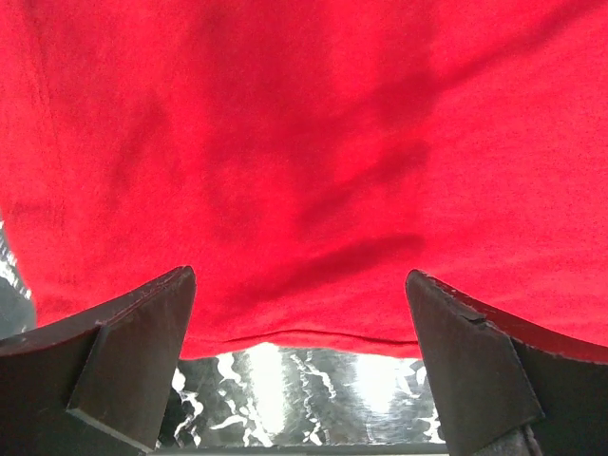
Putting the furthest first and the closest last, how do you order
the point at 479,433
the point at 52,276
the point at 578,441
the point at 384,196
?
the point at 52,276
the point at 384,196
the point at 479,433
the point at 578,441

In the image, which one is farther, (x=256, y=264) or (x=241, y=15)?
(x=256, y=264)

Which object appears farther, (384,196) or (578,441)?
(384,196)

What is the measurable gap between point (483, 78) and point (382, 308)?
0.111 metres

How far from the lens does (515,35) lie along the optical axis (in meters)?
0.133

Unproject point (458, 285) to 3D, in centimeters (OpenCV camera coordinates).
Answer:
(7.5, 2.6, 18.0)

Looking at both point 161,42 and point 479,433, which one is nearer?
point 479,433

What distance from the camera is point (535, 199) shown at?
0.160 metres

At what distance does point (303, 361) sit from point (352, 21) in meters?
0.172

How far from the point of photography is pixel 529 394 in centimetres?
7.1

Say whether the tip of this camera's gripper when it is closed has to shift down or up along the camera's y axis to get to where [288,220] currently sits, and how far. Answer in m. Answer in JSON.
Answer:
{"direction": "up", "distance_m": 0.024}

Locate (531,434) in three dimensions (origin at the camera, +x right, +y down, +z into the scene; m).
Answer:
(0.044, 0.039, 0.071)

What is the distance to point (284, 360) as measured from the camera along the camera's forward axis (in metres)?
0.213

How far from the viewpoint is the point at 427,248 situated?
0.566 ft

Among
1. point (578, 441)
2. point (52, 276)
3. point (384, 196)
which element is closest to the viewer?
point (578, 441)

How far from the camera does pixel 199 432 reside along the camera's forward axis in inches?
9.60

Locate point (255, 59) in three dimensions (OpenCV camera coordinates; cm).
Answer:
(-1.9, -6.5, 14.0)

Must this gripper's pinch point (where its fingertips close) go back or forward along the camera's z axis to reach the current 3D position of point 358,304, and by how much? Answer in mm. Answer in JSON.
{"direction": "forward", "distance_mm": 37}

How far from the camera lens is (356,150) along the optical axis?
15.4 centimetres

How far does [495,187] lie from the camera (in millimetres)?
158

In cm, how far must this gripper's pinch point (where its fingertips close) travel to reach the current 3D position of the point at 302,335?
5.9

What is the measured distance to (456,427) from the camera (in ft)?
0.339

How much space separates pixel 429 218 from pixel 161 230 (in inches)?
4.85

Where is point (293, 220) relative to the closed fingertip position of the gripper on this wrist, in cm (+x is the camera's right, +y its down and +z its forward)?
(-0.4, -2.4, 1.9)

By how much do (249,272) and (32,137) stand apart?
0.109 meters

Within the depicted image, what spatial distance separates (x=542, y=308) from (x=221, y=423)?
0.202m

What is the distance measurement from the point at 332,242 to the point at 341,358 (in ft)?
0.256
